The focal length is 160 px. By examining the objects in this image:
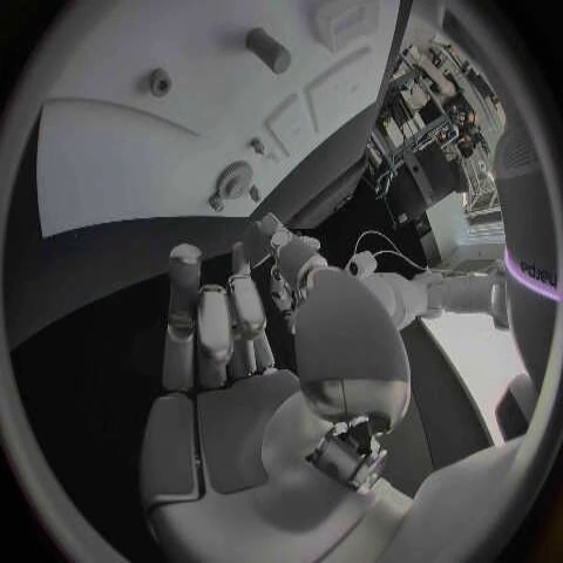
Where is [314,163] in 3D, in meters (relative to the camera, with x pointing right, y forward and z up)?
(0.098, 0.365, 0.244)

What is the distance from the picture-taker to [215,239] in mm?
372

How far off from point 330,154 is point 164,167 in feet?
1.305

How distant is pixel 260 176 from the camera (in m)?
0.268

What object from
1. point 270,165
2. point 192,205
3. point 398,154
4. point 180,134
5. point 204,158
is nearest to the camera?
point 180,134

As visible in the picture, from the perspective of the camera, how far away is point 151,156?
100mm

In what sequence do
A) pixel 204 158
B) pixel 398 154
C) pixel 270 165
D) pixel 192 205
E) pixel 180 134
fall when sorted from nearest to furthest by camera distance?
pixel 180 134, pixel 204 158, pixel 192 205, pixel 270 165, pixel 398 154

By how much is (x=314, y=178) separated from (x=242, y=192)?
0.330 metres

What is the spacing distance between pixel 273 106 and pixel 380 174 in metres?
1.212

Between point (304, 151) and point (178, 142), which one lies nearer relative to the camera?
point (178, 142)

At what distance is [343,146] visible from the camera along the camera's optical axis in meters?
0.356

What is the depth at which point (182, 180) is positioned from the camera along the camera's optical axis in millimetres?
154

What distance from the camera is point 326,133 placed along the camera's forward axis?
25.5 centimetres

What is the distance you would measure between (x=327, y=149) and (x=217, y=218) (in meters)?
0.295

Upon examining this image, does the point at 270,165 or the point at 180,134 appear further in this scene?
the point at 270,165

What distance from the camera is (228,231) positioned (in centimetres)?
38.8

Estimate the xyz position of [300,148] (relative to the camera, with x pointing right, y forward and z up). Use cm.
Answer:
(4.4, 25.6, 19.8)

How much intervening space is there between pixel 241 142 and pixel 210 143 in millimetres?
44

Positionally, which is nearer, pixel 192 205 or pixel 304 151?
pixel 192 205

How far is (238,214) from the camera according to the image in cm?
33.8

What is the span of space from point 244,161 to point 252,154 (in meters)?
0.015

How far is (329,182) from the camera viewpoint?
60.6cm

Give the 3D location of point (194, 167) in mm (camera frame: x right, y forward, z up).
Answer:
(-97, 152, 106)
